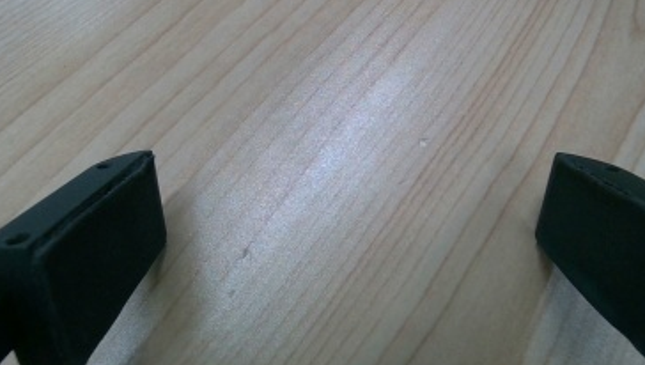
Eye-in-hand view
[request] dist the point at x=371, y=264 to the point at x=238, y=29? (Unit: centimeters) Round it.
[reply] 8
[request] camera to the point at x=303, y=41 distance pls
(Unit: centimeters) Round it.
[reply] 12
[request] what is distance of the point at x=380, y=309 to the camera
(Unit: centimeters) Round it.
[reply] 9
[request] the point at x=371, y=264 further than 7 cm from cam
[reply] Yes
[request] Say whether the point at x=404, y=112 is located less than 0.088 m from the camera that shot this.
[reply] No
